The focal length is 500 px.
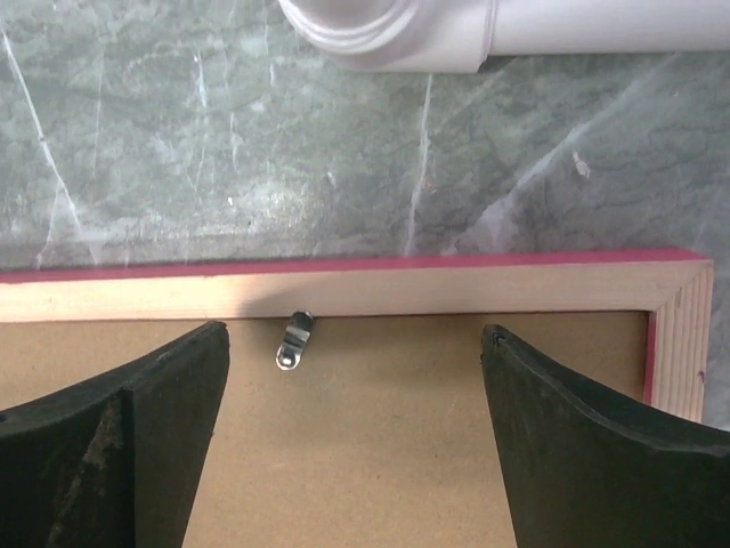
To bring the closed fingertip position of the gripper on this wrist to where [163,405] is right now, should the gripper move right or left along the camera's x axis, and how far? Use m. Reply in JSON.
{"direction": "left", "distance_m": 0.038}

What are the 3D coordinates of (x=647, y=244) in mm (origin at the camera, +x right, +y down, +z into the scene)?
(89, -9, 154)

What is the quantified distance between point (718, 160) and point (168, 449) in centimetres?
16.9

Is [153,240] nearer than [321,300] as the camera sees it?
No

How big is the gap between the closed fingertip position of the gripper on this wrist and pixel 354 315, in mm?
11

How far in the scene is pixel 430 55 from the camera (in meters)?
0.128

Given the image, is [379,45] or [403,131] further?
[403,131]

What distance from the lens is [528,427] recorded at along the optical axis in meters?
0.103

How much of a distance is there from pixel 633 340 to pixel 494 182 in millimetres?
65

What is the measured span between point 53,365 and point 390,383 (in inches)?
4.92

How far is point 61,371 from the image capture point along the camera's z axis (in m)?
0.184

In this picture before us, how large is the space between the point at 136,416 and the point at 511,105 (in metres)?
0.132

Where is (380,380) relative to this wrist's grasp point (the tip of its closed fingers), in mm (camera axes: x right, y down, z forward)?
(9, 20, 28)

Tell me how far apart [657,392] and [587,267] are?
46 mm

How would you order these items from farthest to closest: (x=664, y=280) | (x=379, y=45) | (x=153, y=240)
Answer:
(x=153, y=240) → (x=664, y=280) → (x=379, y=45)

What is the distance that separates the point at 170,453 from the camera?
10.7cm

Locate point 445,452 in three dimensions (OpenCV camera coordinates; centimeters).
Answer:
(2.9, 6.5, 18.0)

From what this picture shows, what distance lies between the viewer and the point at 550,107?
0.491 ft

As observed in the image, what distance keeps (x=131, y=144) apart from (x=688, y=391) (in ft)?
0.654

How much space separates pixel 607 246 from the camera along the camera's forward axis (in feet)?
0.512

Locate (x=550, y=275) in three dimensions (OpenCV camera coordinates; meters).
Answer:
(0.054, 0.000, 0.143)

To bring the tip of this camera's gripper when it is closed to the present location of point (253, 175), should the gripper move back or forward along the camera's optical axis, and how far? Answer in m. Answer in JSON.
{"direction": "forward", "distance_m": 0.020}

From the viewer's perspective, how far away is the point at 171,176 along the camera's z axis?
0.570 feet

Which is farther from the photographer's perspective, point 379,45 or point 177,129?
point 177,129

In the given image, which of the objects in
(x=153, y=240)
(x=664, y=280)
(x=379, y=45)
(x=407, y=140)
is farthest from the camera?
(x=153, y=240)

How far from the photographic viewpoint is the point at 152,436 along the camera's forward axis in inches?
3.86

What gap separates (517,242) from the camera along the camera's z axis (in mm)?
160
